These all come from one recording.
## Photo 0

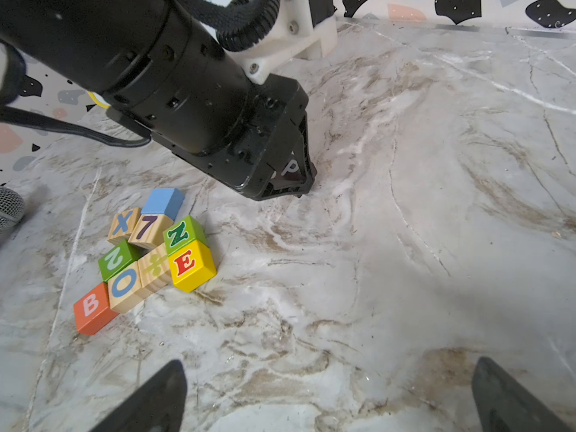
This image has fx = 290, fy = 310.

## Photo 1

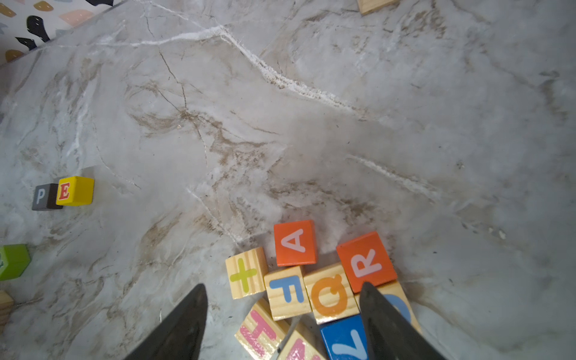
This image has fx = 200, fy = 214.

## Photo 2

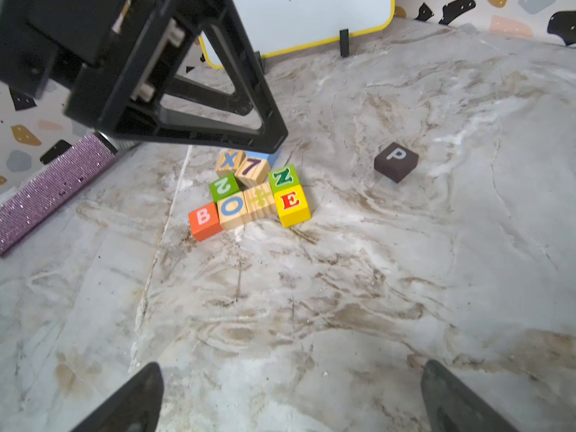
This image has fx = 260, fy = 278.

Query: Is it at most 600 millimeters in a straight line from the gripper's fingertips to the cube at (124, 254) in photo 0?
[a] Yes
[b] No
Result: a
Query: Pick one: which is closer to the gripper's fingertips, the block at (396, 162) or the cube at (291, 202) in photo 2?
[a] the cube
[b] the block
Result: a
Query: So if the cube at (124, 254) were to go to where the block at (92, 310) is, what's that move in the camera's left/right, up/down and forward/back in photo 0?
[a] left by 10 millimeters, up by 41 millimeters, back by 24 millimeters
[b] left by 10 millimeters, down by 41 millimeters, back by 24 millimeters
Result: b
